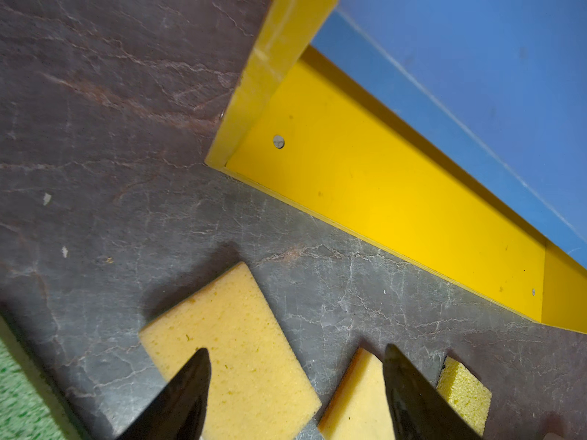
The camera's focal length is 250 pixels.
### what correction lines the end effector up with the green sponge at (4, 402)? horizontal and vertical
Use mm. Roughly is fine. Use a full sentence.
To aim the arm at the green sponge at (4, 402), jog it 135mm left and 36mm down.

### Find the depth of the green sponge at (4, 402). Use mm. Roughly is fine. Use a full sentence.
The distance from the camera to the green sponge at (4, 402) is 115mm.

